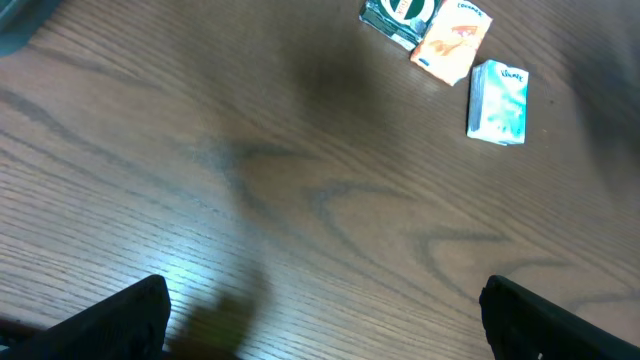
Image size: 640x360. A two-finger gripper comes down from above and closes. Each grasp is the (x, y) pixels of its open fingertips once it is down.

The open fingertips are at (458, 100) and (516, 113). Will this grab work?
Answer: Yes

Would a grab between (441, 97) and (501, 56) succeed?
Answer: No

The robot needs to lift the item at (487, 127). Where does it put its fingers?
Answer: [[479, 63], [485, 149]]

